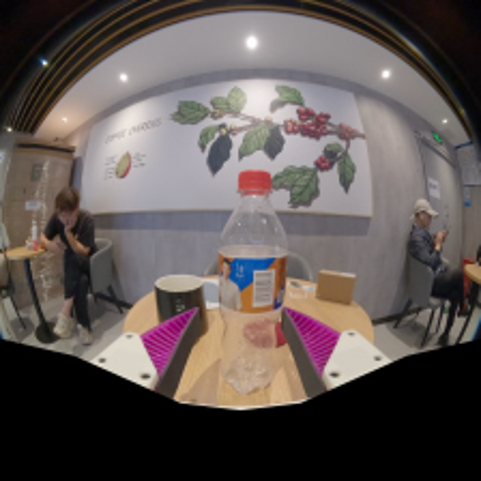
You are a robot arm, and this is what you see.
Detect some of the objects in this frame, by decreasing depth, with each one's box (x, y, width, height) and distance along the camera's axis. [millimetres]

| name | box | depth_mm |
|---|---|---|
| coffee plant wall poster | [82, 79, 289, 138] | 1392 |
| gray chair | [90, 238, 32, 76] | 1318 |
| gray chair | [204, 251, 112, 30] | 1116 |
| brown cardboard box | [316, 271, 40, 34] | 447 |
| black mug | [155, 275, 51, 58] | 282 |
| round wooden table | [122, 279, 252, 129] | 189 |
| red round object | [238, 170, 33, 21] | 168 |
| red round object | [243, 318, 34, 30] | 165 |
| clear plastic bottle | [219, 170, 69, 225] | 160 |

